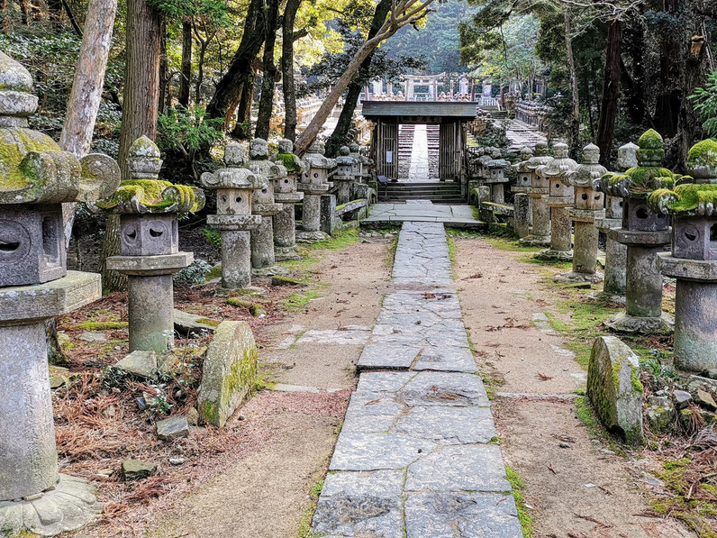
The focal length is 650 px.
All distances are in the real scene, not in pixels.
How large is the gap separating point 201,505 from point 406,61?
17928 millimetres

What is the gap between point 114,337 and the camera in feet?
21.7

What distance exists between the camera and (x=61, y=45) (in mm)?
10375

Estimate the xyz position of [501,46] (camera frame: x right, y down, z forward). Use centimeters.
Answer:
(474, -738, 2106)

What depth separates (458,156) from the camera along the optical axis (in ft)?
75.7

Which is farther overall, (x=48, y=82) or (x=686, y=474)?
(x=48, y=82)

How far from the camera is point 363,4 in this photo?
1961cm

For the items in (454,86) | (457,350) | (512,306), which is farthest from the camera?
(454,86)

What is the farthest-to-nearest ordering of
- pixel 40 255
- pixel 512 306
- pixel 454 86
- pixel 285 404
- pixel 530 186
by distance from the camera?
pixel 454 86, pixel 530 186, pixel 512 306, pixel 285 404, pixel 40 255

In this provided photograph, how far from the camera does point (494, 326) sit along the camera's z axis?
23.4 ft

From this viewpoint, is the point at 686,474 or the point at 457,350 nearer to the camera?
the point at 686,474

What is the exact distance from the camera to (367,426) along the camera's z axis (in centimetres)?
427

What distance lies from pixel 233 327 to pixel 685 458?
3057 mm

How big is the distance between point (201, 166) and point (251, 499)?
39.0 feet

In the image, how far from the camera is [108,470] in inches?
150

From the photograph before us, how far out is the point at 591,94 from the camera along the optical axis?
66.1 ft

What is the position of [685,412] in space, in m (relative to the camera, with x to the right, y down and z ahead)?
(2.12, 0.93, 4.07)

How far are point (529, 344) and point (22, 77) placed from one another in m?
4.91

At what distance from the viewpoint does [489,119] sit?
30887 mm

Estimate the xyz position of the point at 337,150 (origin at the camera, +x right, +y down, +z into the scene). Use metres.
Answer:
(-0.60, -3.48, 18.97)

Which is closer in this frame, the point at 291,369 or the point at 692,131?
the point at 291,369

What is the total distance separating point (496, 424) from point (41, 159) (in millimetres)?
3192

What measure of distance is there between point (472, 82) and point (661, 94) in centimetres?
2246
